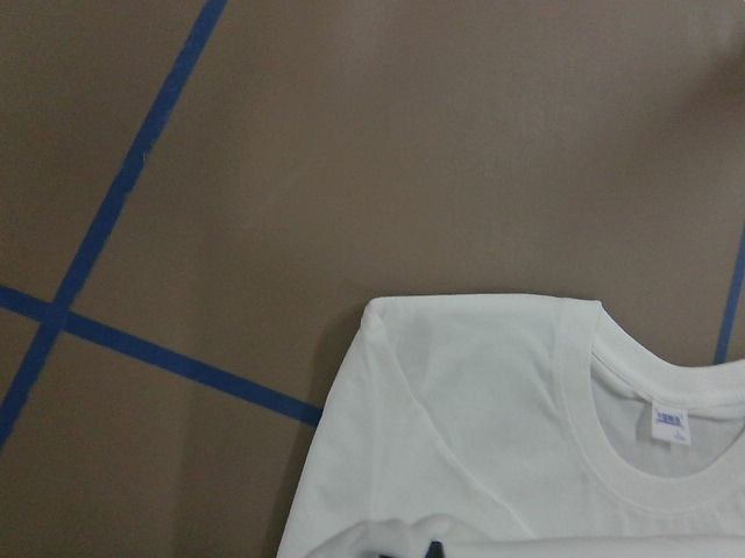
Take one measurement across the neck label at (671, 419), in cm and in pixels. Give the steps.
Actual size ≈ 2.3 cm
Edge pixels: (671, 407), (671, 442)
Size in pixels = 442 - 407 = 35 px
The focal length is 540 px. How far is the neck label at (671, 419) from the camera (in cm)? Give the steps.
Distance from the camera = focal length * actual size / size in pixels = 540 * 2.3 / 35 = 35.5 cm
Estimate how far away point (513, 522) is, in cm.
32.0
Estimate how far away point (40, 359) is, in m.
0.262
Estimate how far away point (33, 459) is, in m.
0.257
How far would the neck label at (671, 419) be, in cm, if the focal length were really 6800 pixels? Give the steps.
Distance from the camera = focal length * actual size / size in pixels = 6800 * 2.3 / 35 = 446.9 cm
